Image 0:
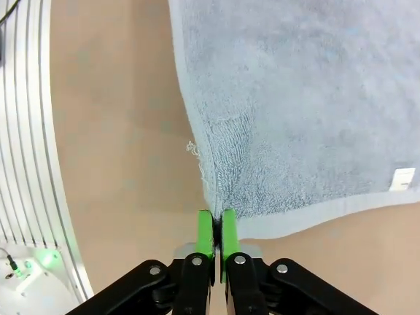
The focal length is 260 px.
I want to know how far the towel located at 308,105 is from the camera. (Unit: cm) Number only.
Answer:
23.1
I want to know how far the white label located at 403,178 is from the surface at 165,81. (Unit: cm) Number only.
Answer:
28.1
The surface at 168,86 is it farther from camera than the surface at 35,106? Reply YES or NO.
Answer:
NO
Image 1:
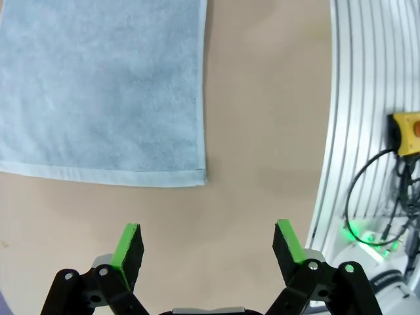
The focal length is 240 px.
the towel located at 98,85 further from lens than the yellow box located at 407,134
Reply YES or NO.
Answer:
NO
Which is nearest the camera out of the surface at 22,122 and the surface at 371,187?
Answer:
surface at 22,122
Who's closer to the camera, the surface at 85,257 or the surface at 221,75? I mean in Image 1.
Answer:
surface at 221,75
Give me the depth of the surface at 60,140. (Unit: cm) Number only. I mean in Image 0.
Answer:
24.7
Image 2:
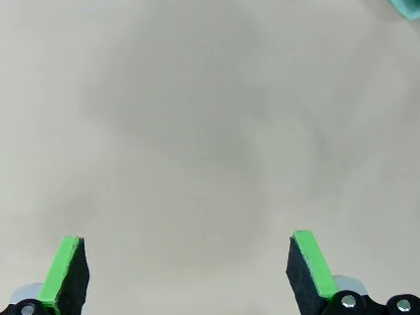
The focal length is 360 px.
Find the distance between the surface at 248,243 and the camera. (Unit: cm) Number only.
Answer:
31.5
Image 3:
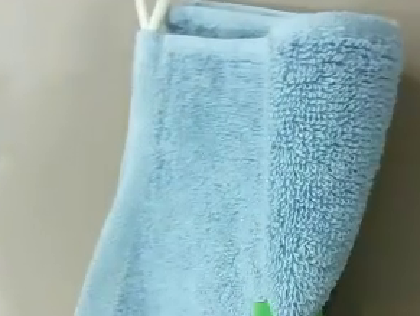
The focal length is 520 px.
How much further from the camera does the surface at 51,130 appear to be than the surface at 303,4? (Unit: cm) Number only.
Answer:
19.2
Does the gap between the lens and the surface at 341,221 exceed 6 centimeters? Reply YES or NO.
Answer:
YES
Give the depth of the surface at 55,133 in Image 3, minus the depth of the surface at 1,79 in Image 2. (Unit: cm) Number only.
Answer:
7.5
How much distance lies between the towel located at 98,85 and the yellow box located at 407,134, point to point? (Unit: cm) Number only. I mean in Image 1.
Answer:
49.4
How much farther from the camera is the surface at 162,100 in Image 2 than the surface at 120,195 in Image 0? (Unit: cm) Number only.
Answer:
4.8
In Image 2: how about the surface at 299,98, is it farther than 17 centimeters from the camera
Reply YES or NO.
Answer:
YES
